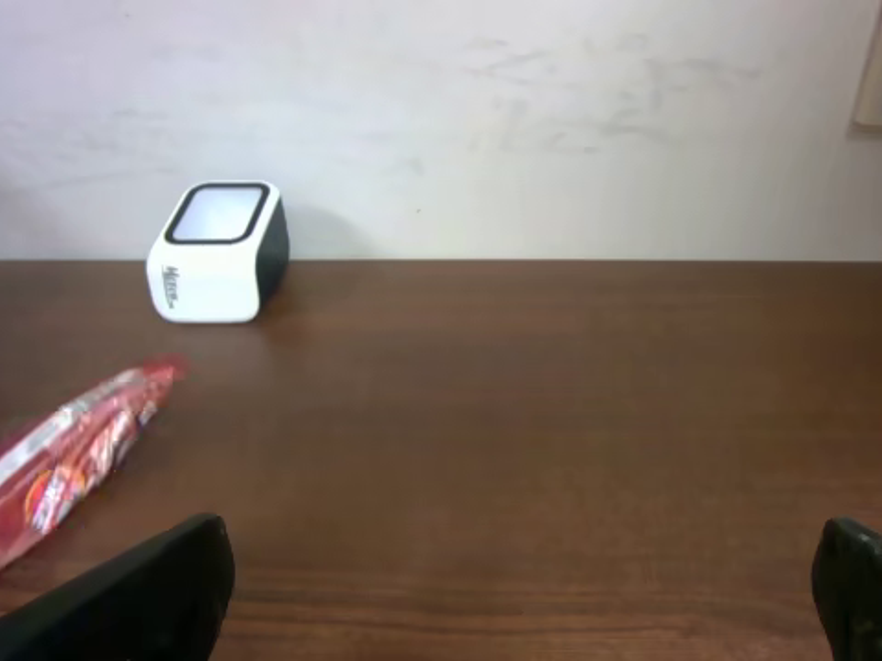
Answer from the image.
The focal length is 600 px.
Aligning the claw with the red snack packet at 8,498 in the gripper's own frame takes 26 centimetres to the left and 13 centimetres down.
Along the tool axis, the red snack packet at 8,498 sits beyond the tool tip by 16 centimetres.
